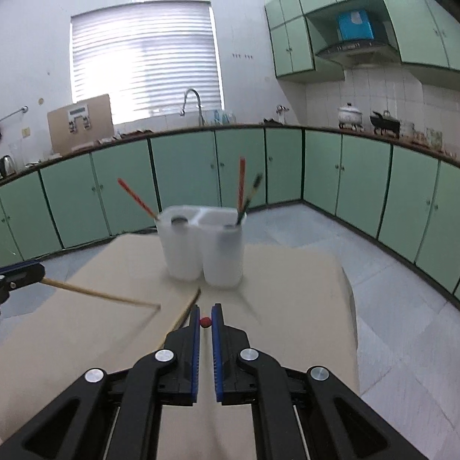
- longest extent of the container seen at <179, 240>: 13.7 cm
